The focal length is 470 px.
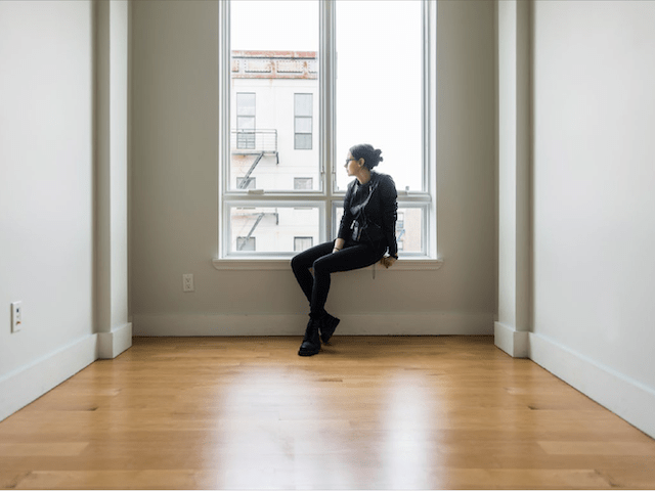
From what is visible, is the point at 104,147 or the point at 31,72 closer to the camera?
the point at 31,72

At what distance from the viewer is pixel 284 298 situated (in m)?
3.43

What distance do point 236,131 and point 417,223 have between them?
5.04 feet

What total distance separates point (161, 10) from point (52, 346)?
240cm

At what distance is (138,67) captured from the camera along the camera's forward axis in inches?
132

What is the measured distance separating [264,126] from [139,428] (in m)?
2.40

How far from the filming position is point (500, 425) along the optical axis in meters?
1.81

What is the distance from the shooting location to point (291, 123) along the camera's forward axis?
11.7ft

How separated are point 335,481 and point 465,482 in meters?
0.38

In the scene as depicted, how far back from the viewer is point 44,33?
89.0 inches

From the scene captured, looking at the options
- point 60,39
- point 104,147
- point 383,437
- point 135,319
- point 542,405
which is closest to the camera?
point 383,437

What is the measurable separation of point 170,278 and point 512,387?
2.35 m

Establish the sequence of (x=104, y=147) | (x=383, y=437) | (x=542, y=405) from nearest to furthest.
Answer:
(x=383, y=437) < (x=542, y=405) < (x=104, y=147)

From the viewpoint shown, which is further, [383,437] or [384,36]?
[384,36]

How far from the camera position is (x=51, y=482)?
1381 mm

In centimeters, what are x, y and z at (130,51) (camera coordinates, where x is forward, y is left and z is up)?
(333, 139, 137)

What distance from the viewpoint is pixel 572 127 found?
7.82 feet

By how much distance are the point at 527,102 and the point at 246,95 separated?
197 centimetres

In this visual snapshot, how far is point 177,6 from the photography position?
11.0ft

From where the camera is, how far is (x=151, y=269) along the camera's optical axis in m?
3.39

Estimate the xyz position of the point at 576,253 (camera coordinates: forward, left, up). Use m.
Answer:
(2.36, -1.24, -0.04)

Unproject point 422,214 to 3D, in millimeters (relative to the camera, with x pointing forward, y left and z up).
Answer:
(3633, -727, 240)

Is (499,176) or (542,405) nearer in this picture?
(542,405)
